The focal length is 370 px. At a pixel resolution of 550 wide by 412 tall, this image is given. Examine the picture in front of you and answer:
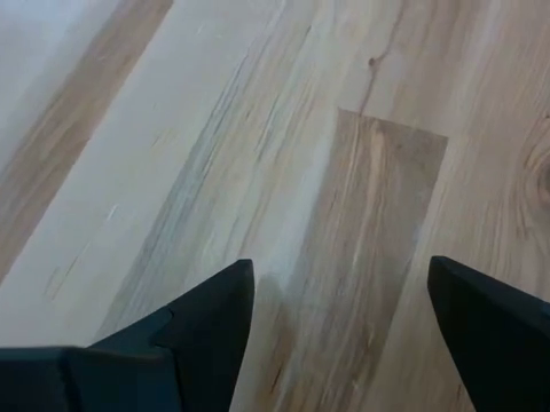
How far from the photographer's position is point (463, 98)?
0.131 meters

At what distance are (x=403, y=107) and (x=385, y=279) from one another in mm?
65

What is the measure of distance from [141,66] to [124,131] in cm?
3.2

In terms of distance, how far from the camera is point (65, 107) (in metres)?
0.163

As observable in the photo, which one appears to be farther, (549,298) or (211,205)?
(211,205)

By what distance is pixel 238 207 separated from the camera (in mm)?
132

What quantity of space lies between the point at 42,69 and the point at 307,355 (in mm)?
167

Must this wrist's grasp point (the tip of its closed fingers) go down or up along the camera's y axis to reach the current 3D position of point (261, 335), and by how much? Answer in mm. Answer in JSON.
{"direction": "down", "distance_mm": 20}

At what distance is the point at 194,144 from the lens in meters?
0.145

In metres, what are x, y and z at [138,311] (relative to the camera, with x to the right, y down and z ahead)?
(-0.045, 0.035, 0.125)

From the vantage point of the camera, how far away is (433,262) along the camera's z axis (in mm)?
100

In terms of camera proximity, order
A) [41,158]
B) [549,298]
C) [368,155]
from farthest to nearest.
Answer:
[41,158], [368,155], [549,298]

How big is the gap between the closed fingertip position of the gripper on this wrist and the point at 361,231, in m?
0.019

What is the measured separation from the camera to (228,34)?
16.2cm

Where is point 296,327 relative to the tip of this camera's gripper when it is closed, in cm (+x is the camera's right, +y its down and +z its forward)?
(-1.3, 1.8, 0.5)

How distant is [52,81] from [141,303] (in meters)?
0.111

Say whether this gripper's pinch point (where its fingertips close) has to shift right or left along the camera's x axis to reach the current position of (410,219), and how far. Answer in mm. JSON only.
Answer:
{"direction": "right", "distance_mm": 25}

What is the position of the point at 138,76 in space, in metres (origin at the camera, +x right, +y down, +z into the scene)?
(-0.058, -0.055, 0.162)

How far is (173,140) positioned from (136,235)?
39 millimetres

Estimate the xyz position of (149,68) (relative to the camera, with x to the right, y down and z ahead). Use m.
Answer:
(-0.053, -0.059, 0.163)

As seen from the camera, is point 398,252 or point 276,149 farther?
point 276,149

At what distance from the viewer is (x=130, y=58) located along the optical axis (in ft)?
0.547

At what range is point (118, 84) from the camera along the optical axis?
0.163 metres

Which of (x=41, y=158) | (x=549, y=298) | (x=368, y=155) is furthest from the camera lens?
(x=41, y=158)

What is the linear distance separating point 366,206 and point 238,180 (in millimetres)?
46

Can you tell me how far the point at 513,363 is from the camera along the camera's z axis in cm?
6.6

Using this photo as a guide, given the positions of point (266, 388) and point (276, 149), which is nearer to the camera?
point (266, 388)
